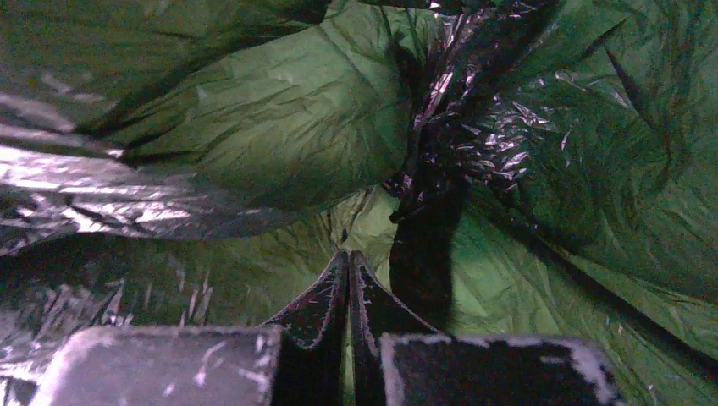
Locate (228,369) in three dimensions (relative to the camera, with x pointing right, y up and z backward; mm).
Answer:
(-11, -14, -31)

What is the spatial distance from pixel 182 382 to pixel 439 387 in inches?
0.85

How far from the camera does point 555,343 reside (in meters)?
0.03

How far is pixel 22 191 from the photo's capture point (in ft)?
0.26

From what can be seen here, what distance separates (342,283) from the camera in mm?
106

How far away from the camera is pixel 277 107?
10.2 cm

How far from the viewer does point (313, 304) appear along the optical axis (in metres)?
0.09

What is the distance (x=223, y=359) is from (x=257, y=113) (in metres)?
0.08

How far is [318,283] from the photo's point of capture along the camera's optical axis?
4.08 inches

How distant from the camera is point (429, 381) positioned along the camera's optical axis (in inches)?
1.21

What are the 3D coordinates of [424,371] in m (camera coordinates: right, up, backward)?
(0.006, -0.014, -0.031)

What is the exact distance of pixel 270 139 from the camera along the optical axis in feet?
0.34

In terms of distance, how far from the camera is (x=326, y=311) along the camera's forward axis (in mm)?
84

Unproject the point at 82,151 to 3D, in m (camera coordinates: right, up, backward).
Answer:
(-0.060, 0.012, -0.079)

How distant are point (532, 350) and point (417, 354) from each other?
1.0 centimetres
